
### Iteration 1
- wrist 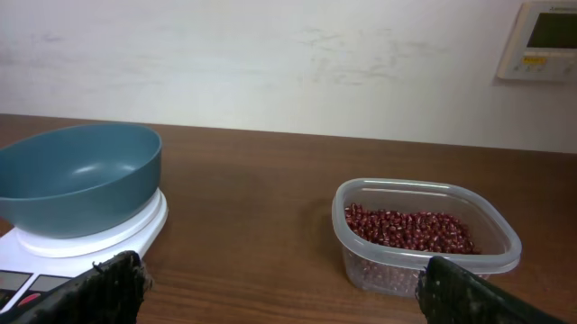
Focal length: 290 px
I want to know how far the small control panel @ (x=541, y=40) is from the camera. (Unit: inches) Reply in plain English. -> That's 19.8 inches.
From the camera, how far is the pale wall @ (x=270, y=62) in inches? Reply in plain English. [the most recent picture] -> Depth: 22.6 inches.

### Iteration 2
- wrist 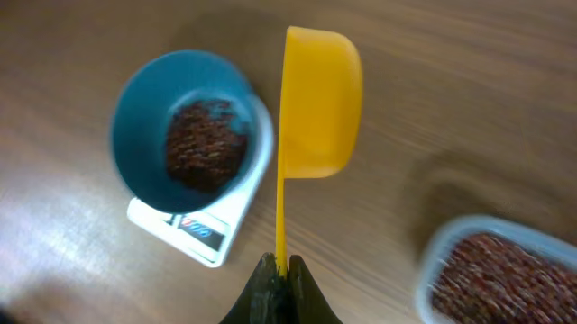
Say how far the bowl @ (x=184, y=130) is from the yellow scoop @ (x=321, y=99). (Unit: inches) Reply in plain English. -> Best guess: 11.5 inches.
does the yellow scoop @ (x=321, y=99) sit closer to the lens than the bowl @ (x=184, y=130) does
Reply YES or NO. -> YES
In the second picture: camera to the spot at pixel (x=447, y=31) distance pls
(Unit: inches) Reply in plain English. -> It's roughly 13.6 inches from the lens.
